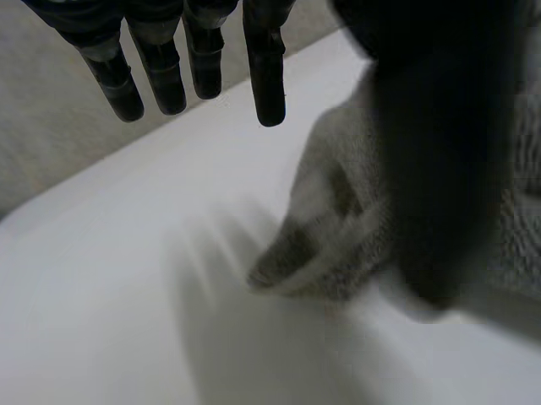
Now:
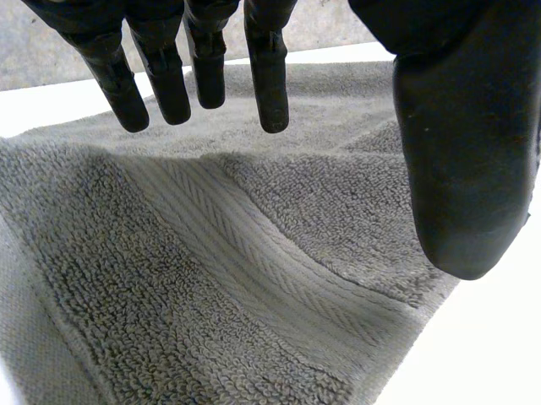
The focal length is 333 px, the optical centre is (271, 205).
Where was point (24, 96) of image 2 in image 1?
[158, 141]
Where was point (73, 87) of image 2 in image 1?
[192, 118]
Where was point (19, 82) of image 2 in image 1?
[148, 127]
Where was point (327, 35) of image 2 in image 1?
out of view
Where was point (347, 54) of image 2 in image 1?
out of view
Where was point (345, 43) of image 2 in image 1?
out of view
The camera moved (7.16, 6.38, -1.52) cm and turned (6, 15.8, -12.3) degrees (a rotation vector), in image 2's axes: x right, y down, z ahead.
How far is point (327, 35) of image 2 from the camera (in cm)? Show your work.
Match in image 1: out of view, so can't triangulate
Depth by eye ≈ 86.4 cm
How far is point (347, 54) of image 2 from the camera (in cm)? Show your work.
Match in image 1: out of view, so can't triangulate
Depth by eye ≈ 74.5 cm
